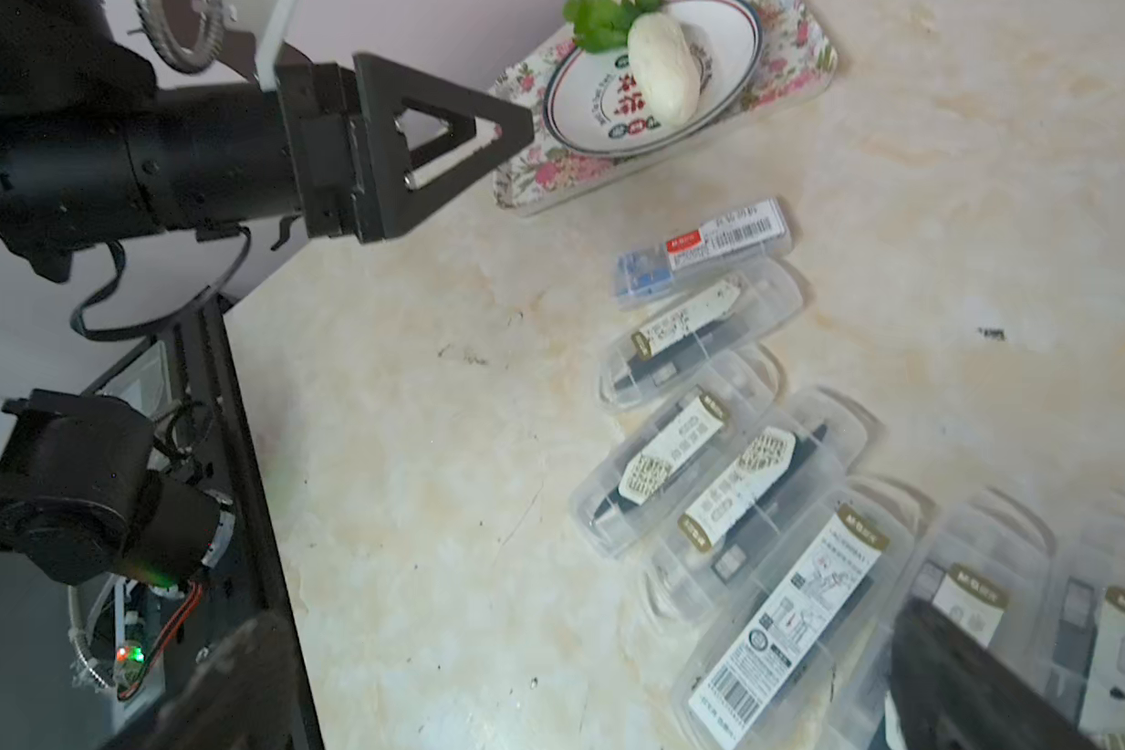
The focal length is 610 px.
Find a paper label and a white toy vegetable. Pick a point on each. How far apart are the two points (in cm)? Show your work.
Paper label: at (737, 688), depth ≈ 26.6 cm
White toy vegetable: at (664, 68), depth ≈ 47.7 cm
Offset in the image plane ≈ 32.4 cm
Depth offset = 47.7 − 26.6 = 21.1 cm
Total distance = √(offset in the image plane² + depth offset²) = √(32.4² + 21.1²) = 38.7 cm
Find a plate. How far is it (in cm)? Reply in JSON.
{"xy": [598, 118], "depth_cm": 54.9}
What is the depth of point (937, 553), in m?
0.276
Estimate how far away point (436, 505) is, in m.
0.401
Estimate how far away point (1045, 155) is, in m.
0.368
